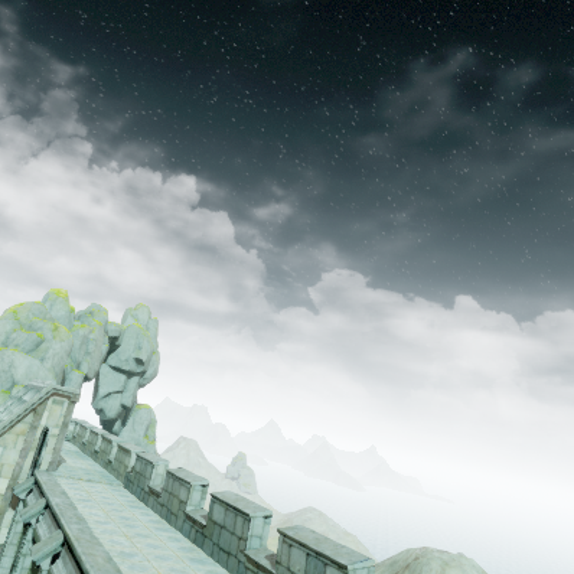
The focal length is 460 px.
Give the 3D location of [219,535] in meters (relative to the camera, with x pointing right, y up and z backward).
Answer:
(-1.91, -6.61, -13.04)

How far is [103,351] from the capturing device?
152 ft

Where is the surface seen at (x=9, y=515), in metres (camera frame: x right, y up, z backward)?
(-11.06, -9.06, -18.15)

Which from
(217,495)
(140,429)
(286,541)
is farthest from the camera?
(140,429)

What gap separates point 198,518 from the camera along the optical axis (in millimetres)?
14327

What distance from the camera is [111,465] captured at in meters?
22.6

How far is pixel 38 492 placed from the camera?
17.1 m

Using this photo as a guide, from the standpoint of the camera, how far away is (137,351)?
52380 millimetres

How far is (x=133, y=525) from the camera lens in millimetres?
14359

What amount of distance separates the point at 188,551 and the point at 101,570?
12.6ft

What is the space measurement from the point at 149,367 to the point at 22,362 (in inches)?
875

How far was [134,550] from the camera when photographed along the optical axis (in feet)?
39.5

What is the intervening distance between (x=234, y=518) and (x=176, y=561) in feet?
5.57

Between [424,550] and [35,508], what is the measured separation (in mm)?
37842

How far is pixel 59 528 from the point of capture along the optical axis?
41.6ft

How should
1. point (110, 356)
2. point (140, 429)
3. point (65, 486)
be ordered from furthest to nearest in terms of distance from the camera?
point (140, 429) > point (110, 356) > point (65, 486)

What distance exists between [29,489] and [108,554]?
9.60 m

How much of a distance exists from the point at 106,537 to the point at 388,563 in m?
39.6

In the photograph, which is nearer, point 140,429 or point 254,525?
point 254,525

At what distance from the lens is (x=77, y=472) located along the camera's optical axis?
808 inches

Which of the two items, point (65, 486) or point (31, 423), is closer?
point (65, 486)

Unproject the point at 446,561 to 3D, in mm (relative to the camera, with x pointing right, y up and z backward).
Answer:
(11885, -21202, -40582)

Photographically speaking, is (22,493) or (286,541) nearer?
(286,541)
